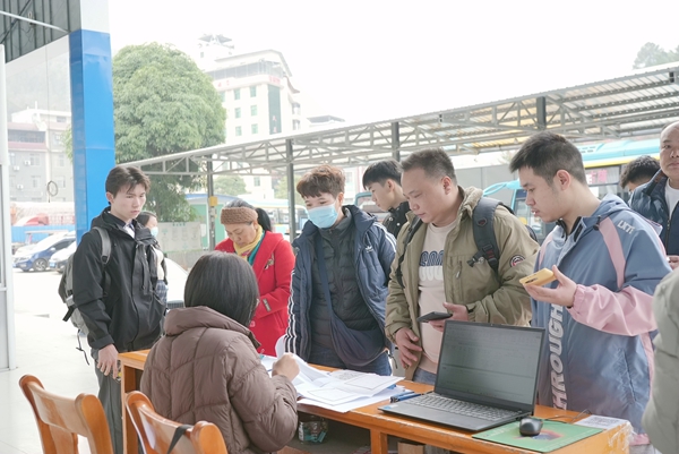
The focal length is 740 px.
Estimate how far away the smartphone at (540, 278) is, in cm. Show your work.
Opposite edges: (523, 285), (553, 271)
Physical span parallel to the image plane ≈ 8.7 cm
Apparent span = sqrt((553 - 523)^2 + (285 - 271)^2) = 33 px
Depth = focal length * physical span / apparent span = 740 * 8.7 / 33 = 195.1 cm
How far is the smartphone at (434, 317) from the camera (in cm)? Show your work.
Opposite edges: (417, 319), (452, 314)
Physical span parallel to the image plane ≈ 11.2 cm
Apparent span = sqrt((452 - 417)^2 + (319 - 314)^2) = 35 px
Depth = focal length * physical span / apparent span = 740 * 11.2 / 35 = 236.8 cm
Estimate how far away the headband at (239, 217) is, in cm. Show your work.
Opposite edges: (220, 216), (257, 215)
Physical span parallel to the image plane ≈ 17.4 cm
Apparent span = sqrt((257 - 220)^2 + (216 - 215)^2) = 37 px
Depth = focal length * physical span / apparent span = 740 * 17.4 / 37 = 348.0 cm
